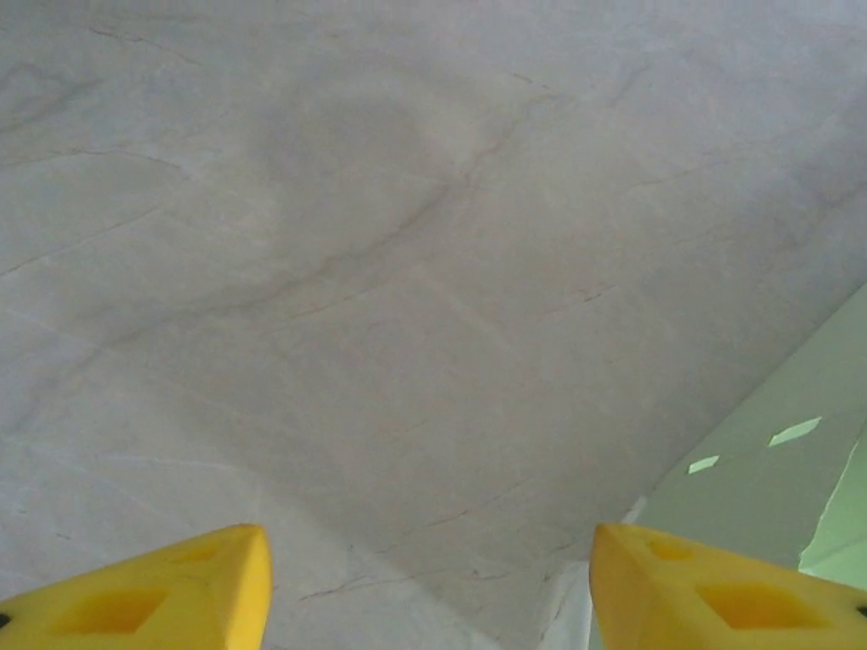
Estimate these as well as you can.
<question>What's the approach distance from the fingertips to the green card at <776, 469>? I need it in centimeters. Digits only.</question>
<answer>4.3</answer>
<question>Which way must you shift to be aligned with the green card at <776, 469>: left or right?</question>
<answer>right</answer>
